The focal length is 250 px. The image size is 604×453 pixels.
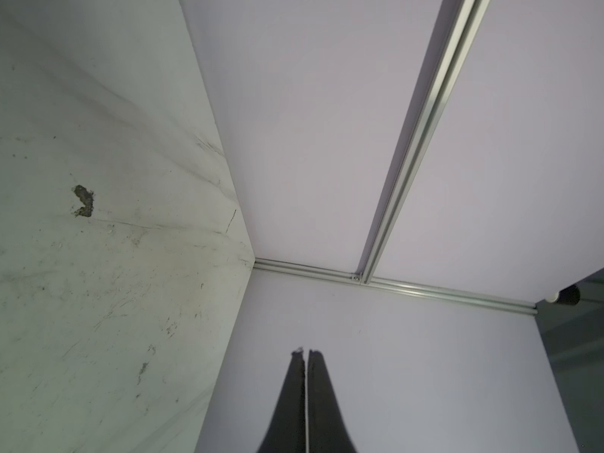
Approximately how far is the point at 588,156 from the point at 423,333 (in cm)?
58.7

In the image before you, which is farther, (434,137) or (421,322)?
(421,322)

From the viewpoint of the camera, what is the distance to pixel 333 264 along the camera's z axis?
0.88 metres

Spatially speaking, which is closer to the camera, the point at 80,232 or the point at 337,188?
the point at 80,232

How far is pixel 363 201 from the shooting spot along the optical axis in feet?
2.02

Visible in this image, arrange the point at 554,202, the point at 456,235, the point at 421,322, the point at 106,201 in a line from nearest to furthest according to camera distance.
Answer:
the point at 106,201, the point at 554,202, the point at 456,235, the point at 421,322

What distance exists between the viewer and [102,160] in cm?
27.5

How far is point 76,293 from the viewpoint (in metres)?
0.27

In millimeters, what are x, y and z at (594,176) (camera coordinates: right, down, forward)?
(526, -84, 439)

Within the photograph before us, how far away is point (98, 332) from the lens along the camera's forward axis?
0.986 ft

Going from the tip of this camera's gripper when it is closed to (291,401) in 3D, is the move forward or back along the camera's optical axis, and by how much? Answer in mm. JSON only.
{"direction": "back", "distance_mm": 24}

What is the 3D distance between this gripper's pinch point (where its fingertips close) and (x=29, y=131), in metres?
0.28

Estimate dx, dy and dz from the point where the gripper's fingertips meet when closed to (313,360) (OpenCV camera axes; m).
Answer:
(0.002, -0.005, -0.003)

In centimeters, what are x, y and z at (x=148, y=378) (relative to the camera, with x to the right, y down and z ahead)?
(-23.4, 21.7, 40.1)

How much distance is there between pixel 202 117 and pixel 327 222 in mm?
392

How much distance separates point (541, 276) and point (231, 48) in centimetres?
92.5

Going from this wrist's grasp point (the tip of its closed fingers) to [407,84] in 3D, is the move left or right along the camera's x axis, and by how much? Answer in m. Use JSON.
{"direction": "right", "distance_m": 0.167}

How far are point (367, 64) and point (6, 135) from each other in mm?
413

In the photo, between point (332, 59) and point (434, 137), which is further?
point (434, 137)

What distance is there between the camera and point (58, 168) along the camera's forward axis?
0.23 metres

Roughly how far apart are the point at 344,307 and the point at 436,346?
0.977ft

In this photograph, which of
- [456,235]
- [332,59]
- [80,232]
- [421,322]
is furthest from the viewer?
[421,322]

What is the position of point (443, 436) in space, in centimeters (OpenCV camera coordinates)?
(37.2, 51.5, 66.3)

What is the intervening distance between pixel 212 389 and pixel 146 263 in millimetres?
460

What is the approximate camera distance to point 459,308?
84.3 cm

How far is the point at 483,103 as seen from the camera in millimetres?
382

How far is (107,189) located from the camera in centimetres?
28.7
